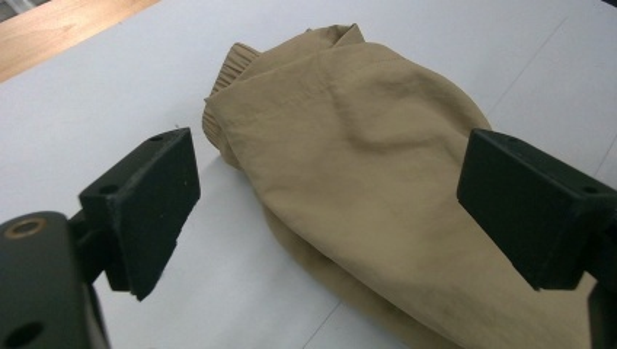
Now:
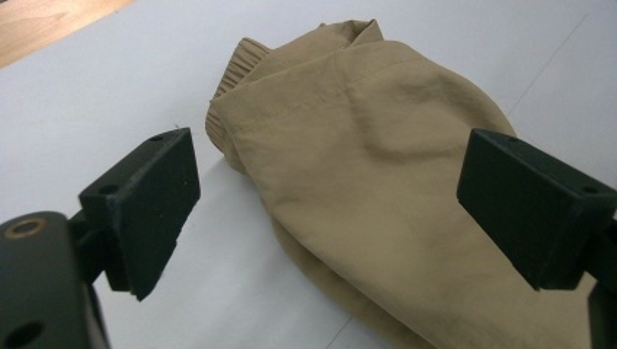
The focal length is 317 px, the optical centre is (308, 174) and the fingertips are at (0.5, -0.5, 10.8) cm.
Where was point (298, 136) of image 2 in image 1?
[285, 130]
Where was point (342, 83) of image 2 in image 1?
[325, 81]
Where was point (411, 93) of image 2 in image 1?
[389, 89]
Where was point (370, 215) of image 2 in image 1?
[354, 202]
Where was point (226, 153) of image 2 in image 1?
[221, 149]
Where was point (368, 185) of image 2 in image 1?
[352, 174]
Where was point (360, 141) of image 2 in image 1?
[343, 133]
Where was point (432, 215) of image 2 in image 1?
[413, 201]
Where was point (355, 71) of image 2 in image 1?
[337, 70]
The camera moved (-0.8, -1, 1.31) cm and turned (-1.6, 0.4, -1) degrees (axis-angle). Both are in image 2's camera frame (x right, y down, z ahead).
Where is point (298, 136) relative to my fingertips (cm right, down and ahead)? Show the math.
Match in image 1: (285, 130)
Lens distortion: small
Without the rotation = (285, 130) rotated by (1.6, -0.4, 1) degrees = (284, 120)
Shift in y = 120 - 136 = -16 px
Pixels from centre = 120 - 174 = -54 px
Depth = (focal length × move down - pixels from centre × move ahead) / shift = (317 × (-1) - (-54) × 1.31) / (-16) = (-317 - (-70.74)) / (-16) = -246.26 / (-16) = 15.4 cm
Right of the camera = (x - centre x) × depth / focal length = (298 - 308) × 15.4 / 317 = -0.5 cm
Down from the camera = (y - centre y) × depth / focal length = (136 - 174) × 15.4 / 317 = -1.8 cm
Offset = (right, down, depth) - fingertips = (-0.5, -1.8, 15.4) - (0.5, -0.5, 10.8) = (-1.0, -1.3, 4.6) cm
Between the fingers? no
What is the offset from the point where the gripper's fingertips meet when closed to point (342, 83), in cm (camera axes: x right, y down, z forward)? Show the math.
Match in image 1: (325, 81)
Lens distortion: small
Without the rotation = (325, 81) rotated by (1.6, -0.4, 1) degrees = (325, 72)
Shift in x = 325 - 342 = -17 px
Pixels from centre = 325 - 308 = 17 px
Depth = (focal length × move right - pixels from centre × move ahead) / shift = (317 × (-0.8) - 17 × 1.31) / (-17) = (-253.6 - 22.27) / (-17) = -275.87 / (-17) = 16.2 cm
Right of the camera = (x - centre x) × depth / focal length = (342 - 308) × 16.2 / 317 = 1.7 cm
Down from the camera = (y - centre y) × depth / focal length = (83 - 174) × 16.2 / 317 = -4.7 cm
Offset = (right, down, depth) - fingertips = (1.7, -4.7, 16.2) - (0.5, -0.5, 10.8) = (1.2, -4.2, 5.4) cm
Between the fingers? no
